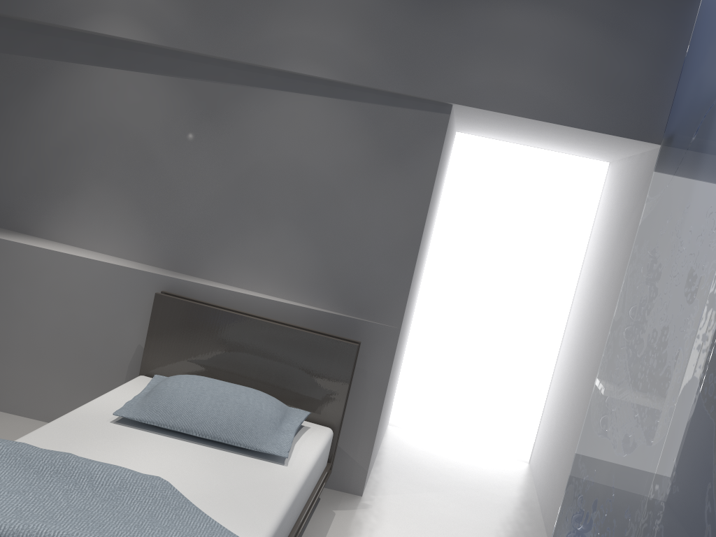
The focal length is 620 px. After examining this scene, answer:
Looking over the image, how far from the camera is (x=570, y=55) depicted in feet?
9.12

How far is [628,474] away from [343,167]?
5.90 feet

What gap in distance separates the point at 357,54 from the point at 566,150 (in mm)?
1511

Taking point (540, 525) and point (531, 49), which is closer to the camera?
point (531, 49)

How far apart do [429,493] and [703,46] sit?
8.18ft

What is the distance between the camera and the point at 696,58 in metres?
2.54

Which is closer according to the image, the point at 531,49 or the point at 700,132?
the point at 700,132

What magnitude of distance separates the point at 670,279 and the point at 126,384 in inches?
91.9

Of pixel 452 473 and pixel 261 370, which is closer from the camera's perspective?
pixel 261 370

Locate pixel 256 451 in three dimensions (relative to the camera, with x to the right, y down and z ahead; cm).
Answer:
(-40, 73, 248)

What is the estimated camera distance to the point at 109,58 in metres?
3.18

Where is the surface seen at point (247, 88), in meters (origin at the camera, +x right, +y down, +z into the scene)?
(-0.54, -0.89, 3.07)

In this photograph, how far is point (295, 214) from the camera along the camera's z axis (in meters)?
3.09

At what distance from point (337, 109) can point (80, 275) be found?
5.02ft

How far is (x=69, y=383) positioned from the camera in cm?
319

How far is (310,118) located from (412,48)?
584 mm

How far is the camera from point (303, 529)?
9.09 feet

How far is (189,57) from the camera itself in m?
3.10

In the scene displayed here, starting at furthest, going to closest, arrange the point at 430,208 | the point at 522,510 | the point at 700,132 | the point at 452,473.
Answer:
1. the point at 452,473
2. the point at 522,510
3. the point at 430,208
4. the point at 700,132

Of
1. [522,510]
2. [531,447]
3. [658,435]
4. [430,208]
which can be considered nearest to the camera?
[658,435]

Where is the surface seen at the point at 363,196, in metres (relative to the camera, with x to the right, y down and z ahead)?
(0.03, -0.35, 3.02)

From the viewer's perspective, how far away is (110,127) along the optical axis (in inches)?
126

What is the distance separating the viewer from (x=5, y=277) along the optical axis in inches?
124
